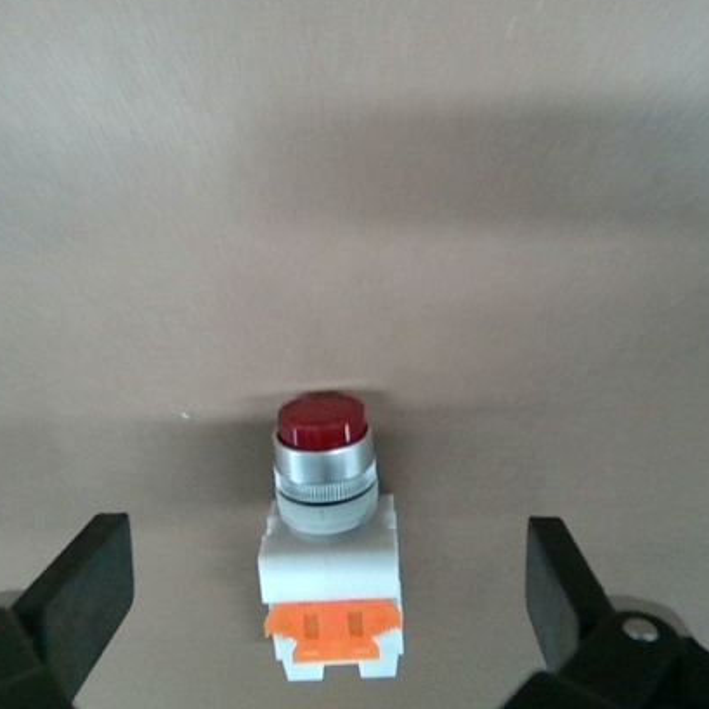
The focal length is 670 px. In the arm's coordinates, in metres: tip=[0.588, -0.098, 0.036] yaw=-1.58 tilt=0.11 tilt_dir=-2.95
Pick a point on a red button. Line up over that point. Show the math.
Red button: pixel (321, 422)
Spot straight below the gripper: (330, 532)
Gap right in the picture ~ -0.002 m
Gap up in the picture ~ 0.028 m
Picture right, in the arm's axes = (cos(yaw), sin(yaw)) = (cos(-1.58), sin(-1.58)) = (-0.009, -1.000)
Picture up, in the arm's axes = (-sin(yaw), cos(yaw)) = (1.000, -0.009)
Move = gap right * picture right + gap up * picture up = -0.002 * (-0.009, -1.000) + 0.028 * (1.000, -0.009) = (0.028, 0.002) m
New position = tip + move = (0.588, -0.098) + (0.028, 0.002) = (0.616, -0.096) m
Distance to move = sqrt(0.028**2 + 0.002**2) = 0.028 m
Lined up already (within 0.02 m)? 0.028 >= 0.02, so no
